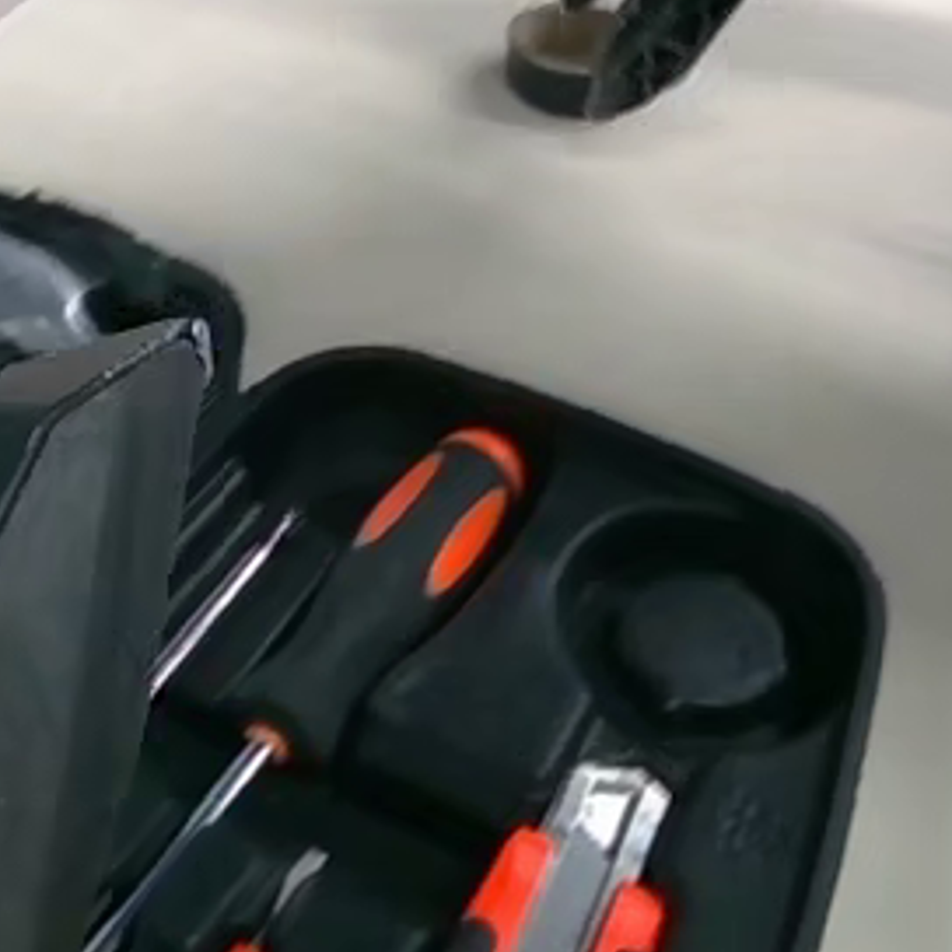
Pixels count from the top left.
Query: Quick one: is the screwdriver handle at (425, 540) under 5 centimetres wide? Answer yes or no.
Result: Yes.
